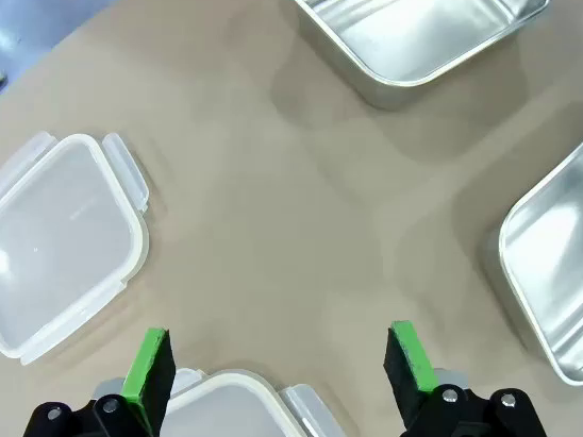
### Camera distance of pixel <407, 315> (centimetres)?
24.2

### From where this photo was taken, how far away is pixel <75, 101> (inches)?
11.3

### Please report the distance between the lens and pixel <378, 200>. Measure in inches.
10.0

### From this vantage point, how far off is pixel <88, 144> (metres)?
0.269

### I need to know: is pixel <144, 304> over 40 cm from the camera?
no

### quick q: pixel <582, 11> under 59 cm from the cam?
yes

